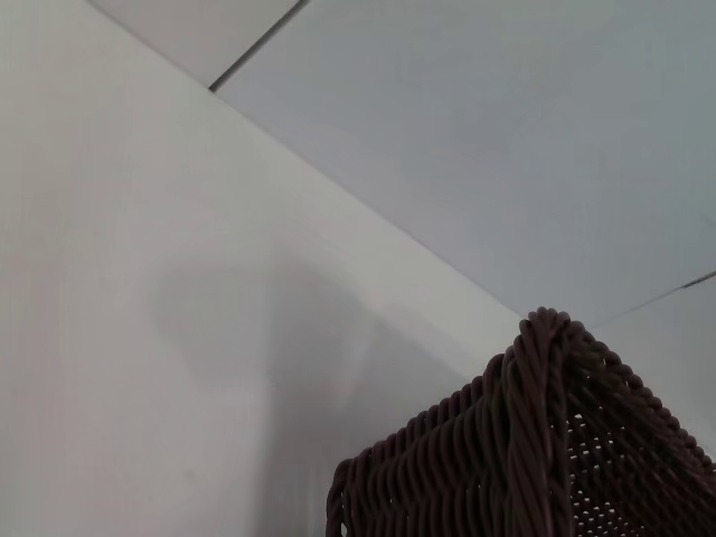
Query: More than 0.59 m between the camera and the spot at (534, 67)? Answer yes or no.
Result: No.
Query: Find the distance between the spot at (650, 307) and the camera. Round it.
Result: 52 cm.
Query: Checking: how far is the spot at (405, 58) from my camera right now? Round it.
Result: 35 cm.
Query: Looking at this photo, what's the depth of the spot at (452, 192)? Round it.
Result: 42 cm.
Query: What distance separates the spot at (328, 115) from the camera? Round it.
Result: 37 cm.
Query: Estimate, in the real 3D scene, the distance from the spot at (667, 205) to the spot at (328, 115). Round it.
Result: 23 cm.
